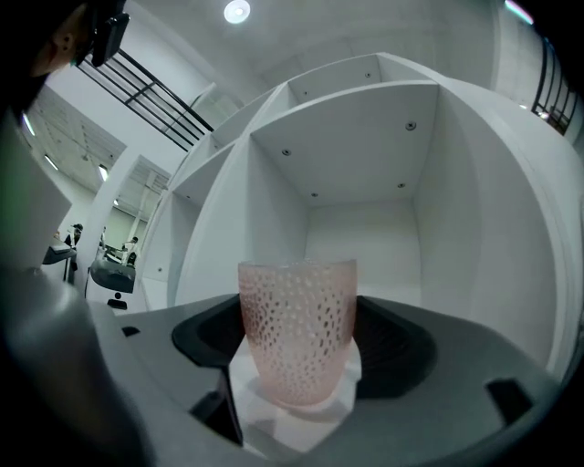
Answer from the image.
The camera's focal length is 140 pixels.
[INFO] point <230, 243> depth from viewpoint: 156 mm
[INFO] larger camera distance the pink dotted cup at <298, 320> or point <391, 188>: Point <391, 188>
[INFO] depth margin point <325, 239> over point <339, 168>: 103 mm
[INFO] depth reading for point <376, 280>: 240 mm
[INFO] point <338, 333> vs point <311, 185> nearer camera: Point <338, 333>
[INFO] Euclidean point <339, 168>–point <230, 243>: 206 mm
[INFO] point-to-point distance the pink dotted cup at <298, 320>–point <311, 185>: 259 mm
